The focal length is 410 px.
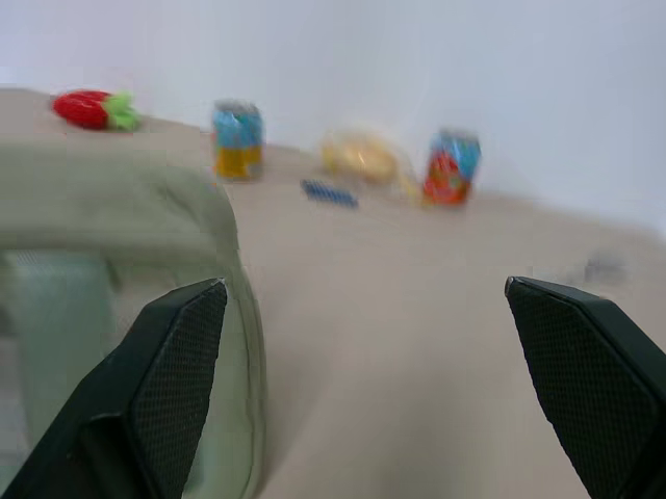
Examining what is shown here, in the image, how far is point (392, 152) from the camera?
0.616 meters

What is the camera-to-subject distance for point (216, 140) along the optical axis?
51.5 cm

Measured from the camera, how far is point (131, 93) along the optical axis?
0.708 meters

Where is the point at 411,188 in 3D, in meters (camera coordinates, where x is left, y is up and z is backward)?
(-0.114, 0.084, -0.563)

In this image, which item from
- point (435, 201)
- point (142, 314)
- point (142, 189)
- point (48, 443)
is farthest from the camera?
point (435, 201)

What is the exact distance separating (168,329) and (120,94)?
78.2cm

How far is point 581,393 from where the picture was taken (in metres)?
0.074

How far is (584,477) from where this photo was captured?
0.073 metres

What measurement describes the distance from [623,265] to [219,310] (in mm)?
495

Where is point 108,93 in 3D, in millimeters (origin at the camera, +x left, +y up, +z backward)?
(389, 279, -721)

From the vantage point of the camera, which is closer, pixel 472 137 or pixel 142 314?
pixel 142 314

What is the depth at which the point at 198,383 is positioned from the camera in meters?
0.083

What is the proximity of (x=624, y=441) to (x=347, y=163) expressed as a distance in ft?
1.634

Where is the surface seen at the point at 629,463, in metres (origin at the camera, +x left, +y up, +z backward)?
(-0.047, -0.033, -0.063)

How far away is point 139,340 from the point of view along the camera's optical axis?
0.070 meters

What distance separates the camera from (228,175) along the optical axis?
533mm

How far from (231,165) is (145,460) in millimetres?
498

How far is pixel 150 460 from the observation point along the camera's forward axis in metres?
0.063

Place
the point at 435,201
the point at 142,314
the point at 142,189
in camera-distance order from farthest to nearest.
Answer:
the point at 435,201, the point at 142,189, the point at 142,314

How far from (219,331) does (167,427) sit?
31mm

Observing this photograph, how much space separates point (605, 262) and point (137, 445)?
509 millimetres

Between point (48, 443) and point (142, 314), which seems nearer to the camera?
point (48, 443)

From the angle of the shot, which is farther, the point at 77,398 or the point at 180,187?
the point at 180,187
